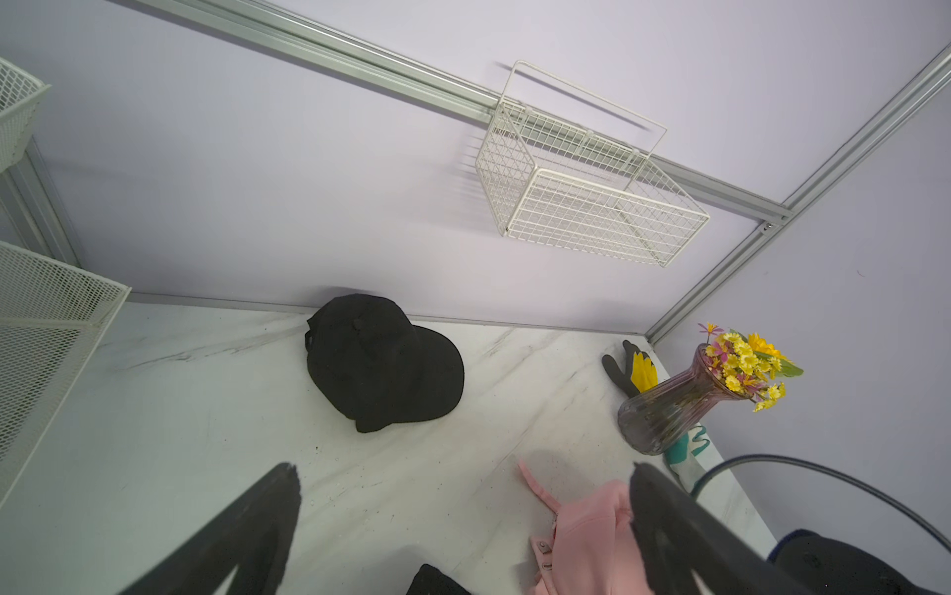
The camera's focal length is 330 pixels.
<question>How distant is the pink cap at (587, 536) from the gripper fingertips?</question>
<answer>16.6in</answer>
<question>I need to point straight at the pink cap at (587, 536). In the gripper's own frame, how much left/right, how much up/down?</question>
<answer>right 5.8in, then down 13.8in</answer>
